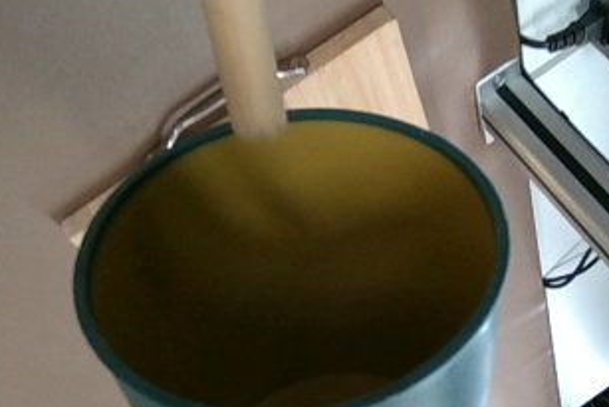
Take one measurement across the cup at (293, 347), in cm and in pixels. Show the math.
Actual size: about 6.9 cm
Endpoints: (92, 347), (492, 347)
Size in pixels = 492 - 92 = 400 px
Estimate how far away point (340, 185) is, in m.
0.17
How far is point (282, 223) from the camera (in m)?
0.18
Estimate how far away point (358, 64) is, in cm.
48.0
